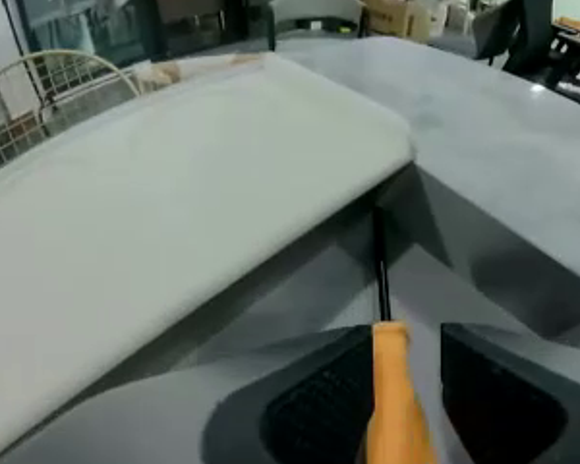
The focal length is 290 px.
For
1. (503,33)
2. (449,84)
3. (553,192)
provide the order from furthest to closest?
(503,33) > (449,84) > (553,192)

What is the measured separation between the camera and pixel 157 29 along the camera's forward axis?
2272 mm

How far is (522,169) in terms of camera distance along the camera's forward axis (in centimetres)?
19.9

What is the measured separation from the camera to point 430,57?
0.40 meters

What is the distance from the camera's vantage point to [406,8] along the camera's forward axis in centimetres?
232.7

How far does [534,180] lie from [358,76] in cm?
27.0

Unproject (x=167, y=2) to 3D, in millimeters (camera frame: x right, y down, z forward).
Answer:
(-1223, -1853, 2167)

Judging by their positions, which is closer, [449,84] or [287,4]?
[449,84]

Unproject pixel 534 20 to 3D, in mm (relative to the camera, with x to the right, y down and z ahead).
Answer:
(1051, -990, 788)

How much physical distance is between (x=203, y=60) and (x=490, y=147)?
1.745 ft

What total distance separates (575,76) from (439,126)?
65.83 inches

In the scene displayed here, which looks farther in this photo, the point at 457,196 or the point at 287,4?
the point at 287,4

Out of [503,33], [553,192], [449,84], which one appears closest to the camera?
[553,192]

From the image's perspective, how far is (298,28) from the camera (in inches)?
117.73

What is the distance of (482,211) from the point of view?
0.18 metres

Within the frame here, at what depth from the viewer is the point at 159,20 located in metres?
2.22

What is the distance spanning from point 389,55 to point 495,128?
25.1 centimetres

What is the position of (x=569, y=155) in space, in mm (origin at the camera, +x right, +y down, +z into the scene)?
(280, -72, 197)

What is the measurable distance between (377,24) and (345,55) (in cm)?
317.4

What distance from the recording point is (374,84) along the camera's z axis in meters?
0.34

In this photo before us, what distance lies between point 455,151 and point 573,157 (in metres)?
0.14

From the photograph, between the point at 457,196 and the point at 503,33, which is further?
the point at 503,33

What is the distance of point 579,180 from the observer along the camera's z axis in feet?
0.58
